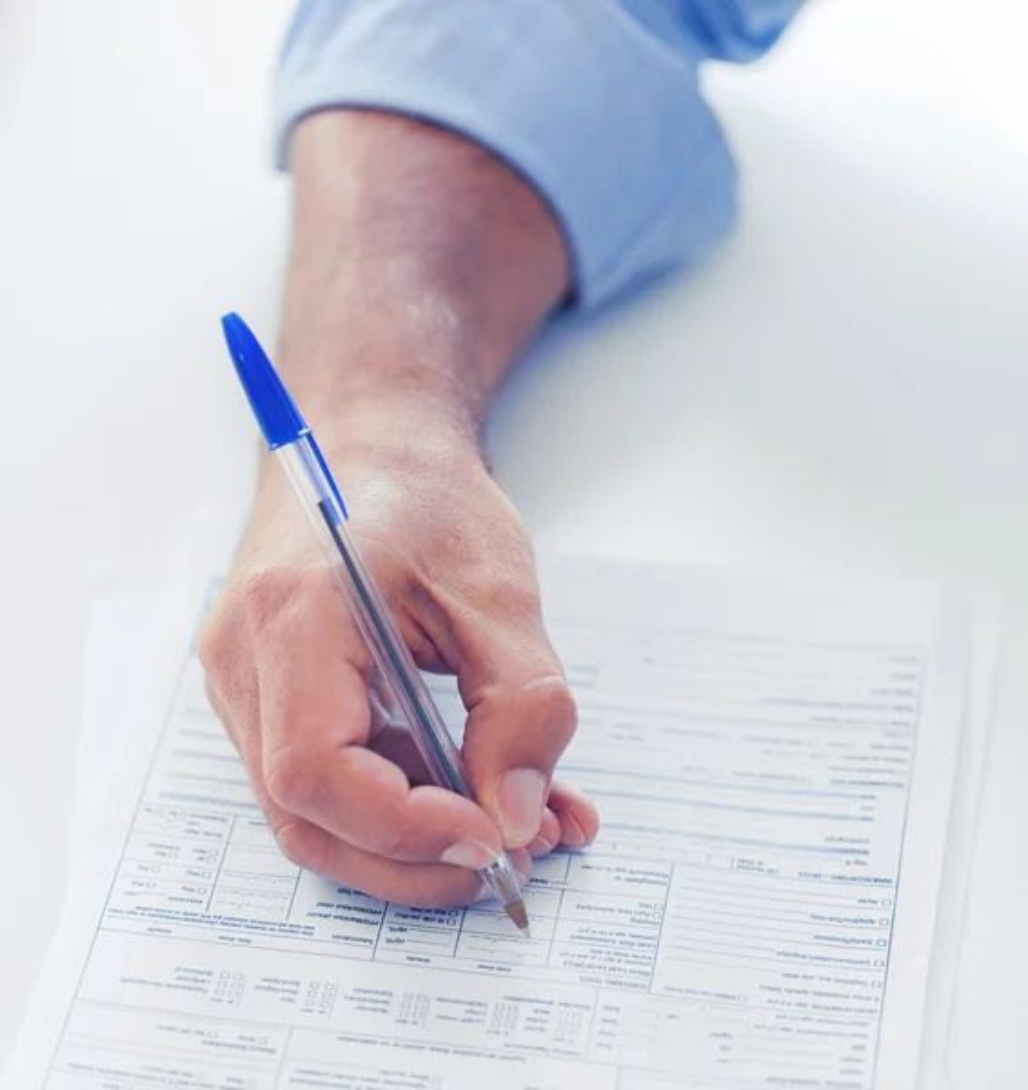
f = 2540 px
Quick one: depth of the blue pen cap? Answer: approx. 48.9cm
